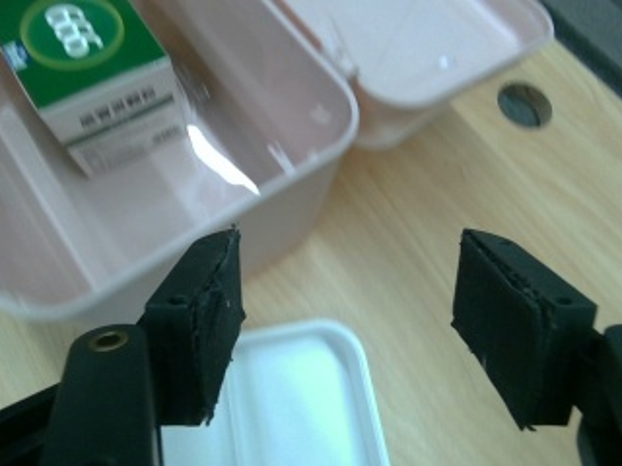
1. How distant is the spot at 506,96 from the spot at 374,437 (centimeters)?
29.5 cm
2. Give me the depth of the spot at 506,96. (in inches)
14.2 in
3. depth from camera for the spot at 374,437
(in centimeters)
25.0 cm
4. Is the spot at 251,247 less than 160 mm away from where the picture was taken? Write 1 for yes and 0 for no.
0
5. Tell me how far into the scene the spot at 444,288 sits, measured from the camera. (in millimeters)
292 mm
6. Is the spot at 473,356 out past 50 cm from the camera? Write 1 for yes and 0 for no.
0
